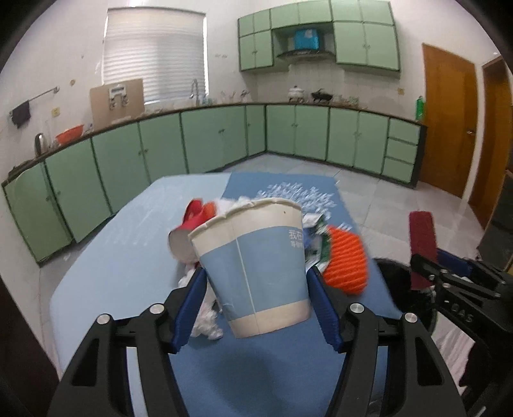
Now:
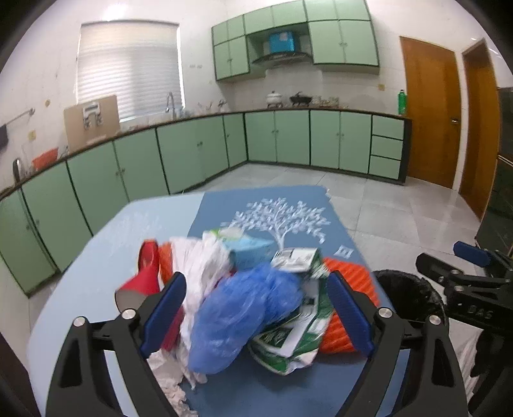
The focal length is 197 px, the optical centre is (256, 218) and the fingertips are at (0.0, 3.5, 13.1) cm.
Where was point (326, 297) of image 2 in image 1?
[327, 249]
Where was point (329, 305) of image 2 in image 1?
[328, 255]
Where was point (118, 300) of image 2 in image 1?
[172, 241]
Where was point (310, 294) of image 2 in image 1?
[314, 247]
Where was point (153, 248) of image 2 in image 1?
[200, 204]
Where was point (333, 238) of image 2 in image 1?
[337, 216]
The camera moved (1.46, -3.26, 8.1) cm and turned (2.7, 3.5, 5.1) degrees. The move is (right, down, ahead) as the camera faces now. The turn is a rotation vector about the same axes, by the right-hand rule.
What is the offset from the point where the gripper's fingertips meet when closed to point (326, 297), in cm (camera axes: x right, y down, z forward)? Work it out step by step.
Same point in image 1: (327, 249)
Lens distortion: too large to triangulate
Depth ≈ 17.3 cm
Right of the camera ≈ 6.8 cm
Down from the camera ≈ 7.8 cm
From the fingertips = (right, down, depth) − fingertips = (6.8, 7.8, 17.3) − (0.0, 3.5, 13.1) = (6.8, 4.3, 4.2) cm
Between the fingers? no
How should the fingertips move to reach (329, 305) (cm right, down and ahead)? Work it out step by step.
Same point in image 1: (328, 255)
Lens distortion: too large to triangulate
Depth ≈ 16.8 cm
Right of the camera ≈ 7.1 cm
Down from the camera ≈ 8.5 cm
From the fingertips = (right, down, depth) − fingertips = (7.1, 8.5, 16.8) − (0.0, 3.5, 13.1) = (7.1, 5.0, 3.7) cm
Between the fingers? no
